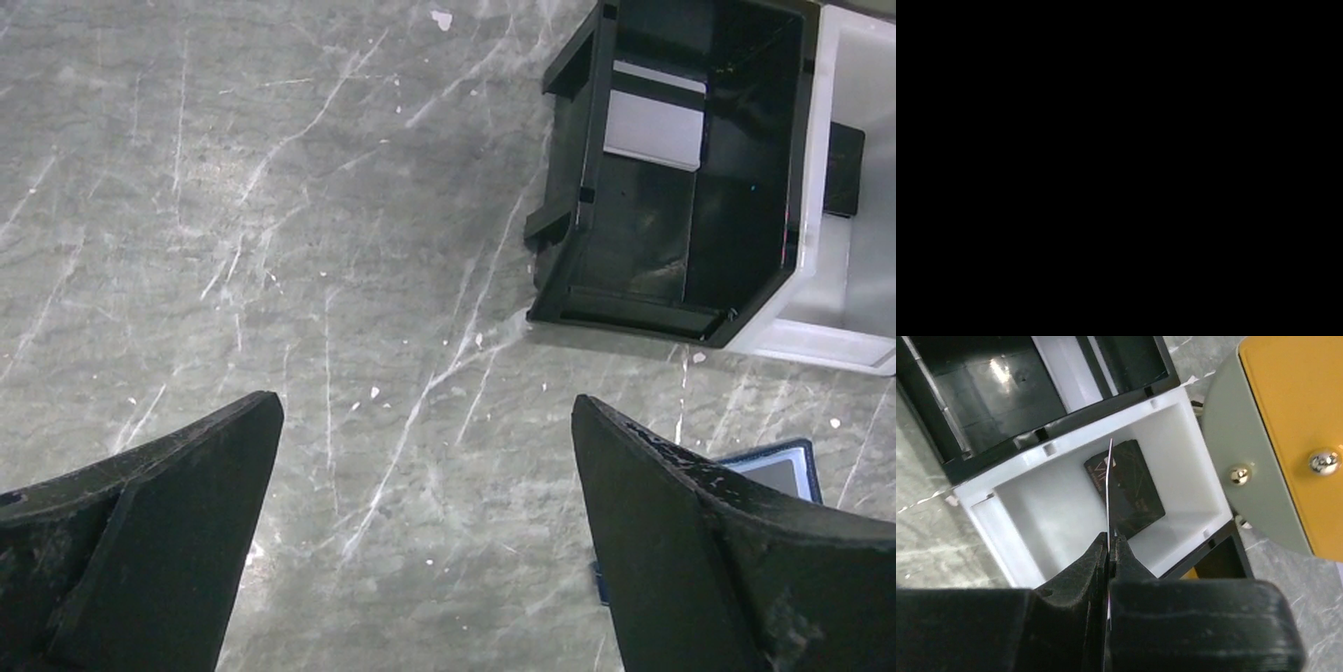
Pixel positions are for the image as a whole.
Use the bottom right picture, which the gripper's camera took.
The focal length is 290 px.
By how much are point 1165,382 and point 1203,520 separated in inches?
4.61

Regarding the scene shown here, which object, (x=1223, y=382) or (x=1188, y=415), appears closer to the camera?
(x=1188, y=415)

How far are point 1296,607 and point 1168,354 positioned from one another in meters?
0.418

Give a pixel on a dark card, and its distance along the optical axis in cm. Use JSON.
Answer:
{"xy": [1132, 487], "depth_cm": 28.7}

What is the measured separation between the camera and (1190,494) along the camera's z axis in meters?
0.260

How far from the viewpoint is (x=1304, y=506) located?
263 mm

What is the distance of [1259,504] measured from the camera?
0.299 m

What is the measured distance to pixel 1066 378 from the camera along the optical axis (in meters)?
0.258

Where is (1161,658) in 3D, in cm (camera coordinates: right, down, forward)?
(0.4, 1.5, 2.8)

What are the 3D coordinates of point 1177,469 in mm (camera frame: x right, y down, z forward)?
(52, -31, 259)

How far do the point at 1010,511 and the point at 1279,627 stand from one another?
232 millimetres

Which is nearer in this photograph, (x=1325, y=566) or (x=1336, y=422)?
(x=1336, y=422)

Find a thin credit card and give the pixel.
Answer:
(1108, 476)

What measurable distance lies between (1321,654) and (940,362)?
63.4cm

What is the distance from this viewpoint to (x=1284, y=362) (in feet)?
0.698

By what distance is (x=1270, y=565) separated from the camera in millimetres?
403

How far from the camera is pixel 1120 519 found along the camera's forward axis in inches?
11.08

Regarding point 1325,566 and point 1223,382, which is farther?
point 1325,566

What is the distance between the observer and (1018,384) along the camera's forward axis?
0.240 m
